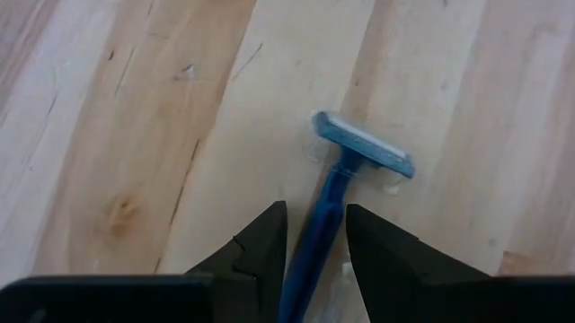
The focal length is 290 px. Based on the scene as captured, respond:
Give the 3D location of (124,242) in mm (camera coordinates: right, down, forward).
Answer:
(-58, 27, 100)

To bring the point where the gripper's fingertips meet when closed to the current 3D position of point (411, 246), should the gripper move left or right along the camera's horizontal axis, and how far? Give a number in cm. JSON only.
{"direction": "right", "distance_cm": 1.9}

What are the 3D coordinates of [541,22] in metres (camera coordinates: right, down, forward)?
(0.108, -0.061, 0.124)

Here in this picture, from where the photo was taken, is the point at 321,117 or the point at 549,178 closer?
the point at 321,117

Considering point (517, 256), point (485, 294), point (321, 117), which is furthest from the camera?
point (517, 256)

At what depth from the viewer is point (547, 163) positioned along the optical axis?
12.7 cm

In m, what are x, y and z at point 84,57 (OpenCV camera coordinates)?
(-0.069, -0.036, 0.096)

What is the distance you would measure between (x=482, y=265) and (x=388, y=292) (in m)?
0.08

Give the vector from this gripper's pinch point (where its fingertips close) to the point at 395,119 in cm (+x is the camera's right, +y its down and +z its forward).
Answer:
(3.2, -3.7, 0.5)

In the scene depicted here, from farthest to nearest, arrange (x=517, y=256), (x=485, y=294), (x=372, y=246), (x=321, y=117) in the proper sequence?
1. (x=517, y=256)
2. (x=321, y=117)
3. (x=372, y=246)
4. (x=485, y=294)

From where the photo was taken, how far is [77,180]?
97mm

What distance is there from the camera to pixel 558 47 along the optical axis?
0.413 feet

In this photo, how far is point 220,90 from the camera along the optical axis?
0.10 metres

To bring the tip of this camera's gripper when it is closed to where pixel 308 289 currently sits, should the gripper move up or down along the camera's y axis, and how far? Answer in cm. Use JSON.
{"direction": "down", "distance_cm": 2.5}

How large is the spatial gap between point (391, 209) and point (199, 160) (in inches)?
3.00

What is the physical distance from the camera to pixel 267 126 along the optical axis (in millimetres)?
107

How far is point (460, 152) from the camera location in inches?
4.72

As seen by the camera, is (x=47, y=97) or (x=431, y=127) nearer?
(x=47, y=97)

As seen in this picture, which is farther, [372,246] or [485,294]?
[372,246]

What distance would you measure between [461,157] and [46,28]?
0.521 feet

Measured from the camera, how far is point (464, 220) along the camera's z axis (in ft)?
0.40

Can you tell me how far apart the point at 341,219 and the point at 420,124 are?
5.1 centimetres

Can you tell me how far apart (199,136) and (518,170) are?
13.3 cm

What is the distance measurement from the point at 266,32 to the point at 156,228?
3.16 inches

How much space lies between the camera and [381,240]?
0.247 ft

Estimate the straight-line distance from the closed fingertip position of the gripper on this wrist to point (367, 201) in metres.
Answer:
0.02

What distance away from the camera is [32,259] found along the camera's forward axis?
0.10 metres
